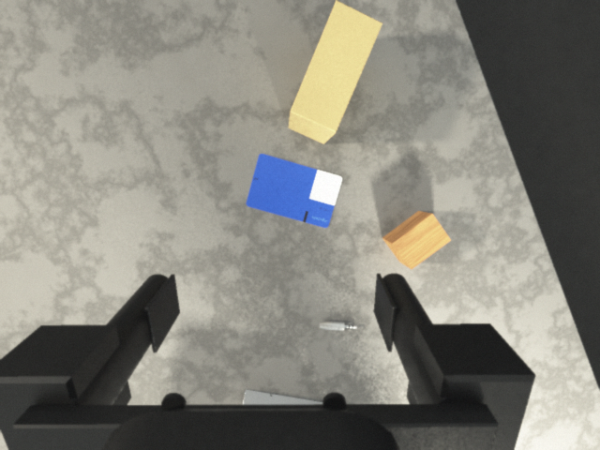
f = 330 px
Find the distance between the box at pixel (333, 72) and the camera.
Roughly 25 centimetres
Find the distance between the plug at pixel (335, 325) and the camera.
Roughly 34 centimetres
Find the distance between the card at pixel (293, 190) and the camera.
Roughly 33 centimetres
Find the distance between the block at pixel (416, 239) and the camera.
Roughly 31 centimetres
